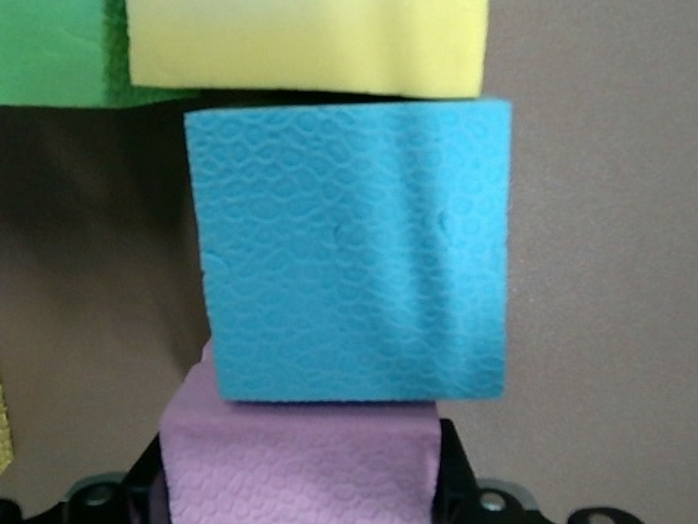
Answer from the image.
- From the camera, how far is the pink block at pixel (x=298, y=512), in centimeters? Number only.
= 12.6
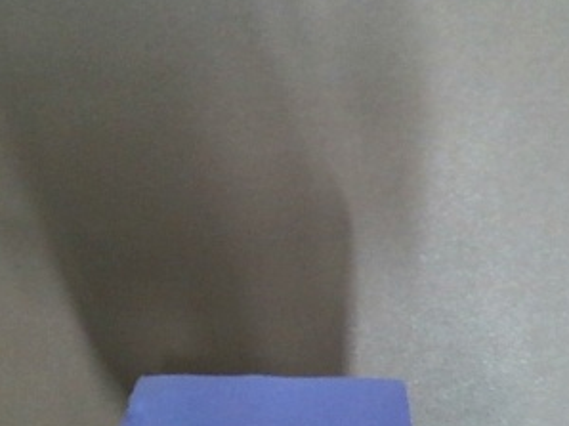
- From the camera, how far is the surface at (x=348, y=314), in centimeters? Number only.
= 19.9
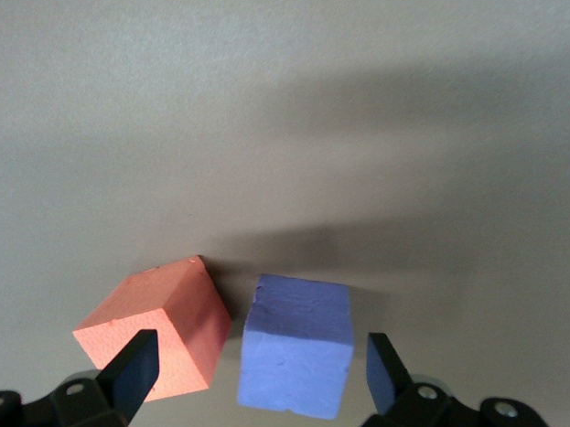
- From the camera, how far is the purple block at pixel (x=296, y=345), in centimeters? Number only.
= 19.2
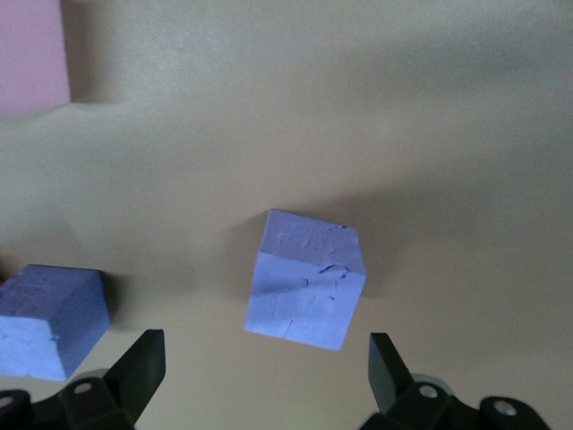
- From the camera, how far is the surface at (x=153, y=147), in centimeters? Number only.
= 23.1
